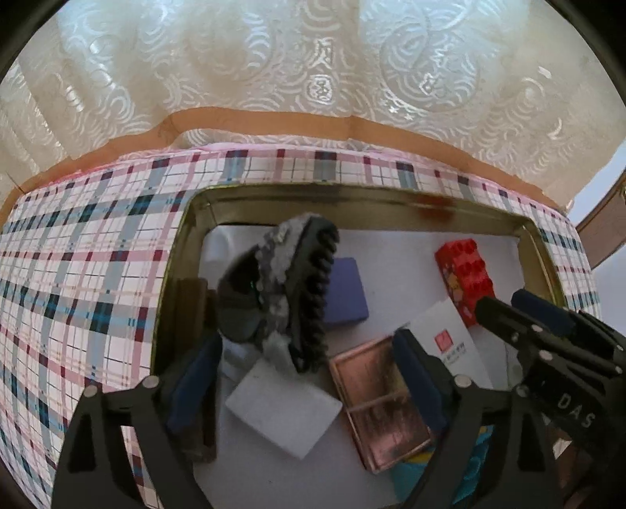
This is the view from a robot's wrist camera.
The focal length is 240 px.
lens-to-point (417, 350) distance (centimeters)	8.9
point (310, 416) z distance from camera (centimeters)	9.7
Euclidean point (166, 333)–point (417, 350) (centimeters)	11.2
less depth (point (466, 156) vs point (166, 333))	point (166, 333)
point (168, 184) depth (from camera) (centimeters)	19.1
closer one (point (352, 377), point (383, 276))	point (352, 377)
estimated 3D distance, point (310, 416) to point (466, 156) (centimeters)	30.7
